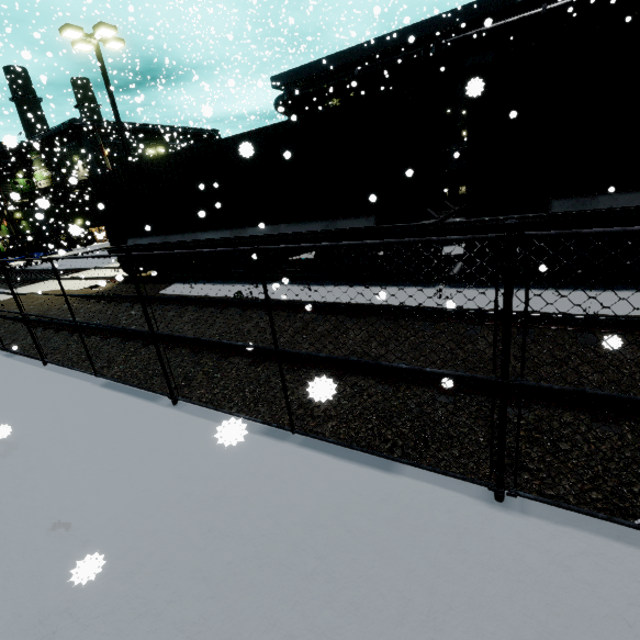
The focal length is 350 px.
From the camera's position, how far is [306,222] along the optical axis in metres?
9.03

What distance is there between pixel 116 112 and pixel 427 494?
1939 centimetres

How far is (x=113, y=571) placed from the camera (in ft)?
9.15

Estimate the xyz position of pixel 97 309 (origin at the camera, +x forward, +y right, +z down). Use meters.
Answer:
(10.57, -6.72, -0.32)

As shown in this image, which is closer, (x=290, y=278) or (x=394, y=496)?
(x=394, y=496)

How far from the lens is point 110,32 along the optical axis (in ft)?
46.8

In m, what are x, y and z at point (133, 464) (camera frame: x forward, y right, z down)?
(3.92, -2.07, 1.61)

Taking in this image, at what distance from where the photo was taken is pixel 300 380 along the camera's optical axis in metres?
4.88

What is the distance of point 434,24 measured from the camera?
64.5 ft

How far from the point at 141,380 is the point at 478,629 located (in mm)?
5419

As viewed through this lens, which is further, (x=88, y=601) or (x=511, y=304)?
(x=88, y=601)

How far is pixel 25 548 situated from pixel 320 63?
1111 inches

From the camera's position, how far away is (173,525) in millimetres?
3118

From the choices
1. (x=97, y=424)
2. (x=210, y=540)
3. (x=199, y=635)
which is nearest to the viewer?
(x=199, y=635)

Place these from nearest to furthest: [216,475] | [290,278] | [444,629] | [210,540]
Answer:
[444,629]
[210,540]
[216,475]
[290,278]

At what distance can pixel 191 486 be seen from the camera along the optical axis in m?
3.49

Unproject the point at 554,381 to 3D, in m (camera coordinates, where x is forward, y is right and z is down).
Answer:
(4.06, 2.71, 0.71)

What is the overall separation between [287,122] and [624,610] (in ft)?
30.7

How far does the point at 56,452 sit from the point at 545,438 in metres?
5.45

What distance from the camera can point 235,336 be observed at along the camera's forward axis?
6832mm

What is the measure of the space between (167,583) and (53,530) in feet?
4.51

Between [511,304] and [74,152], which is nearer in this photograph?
[511,304]

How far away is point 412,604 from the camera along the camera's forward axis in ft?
7.50
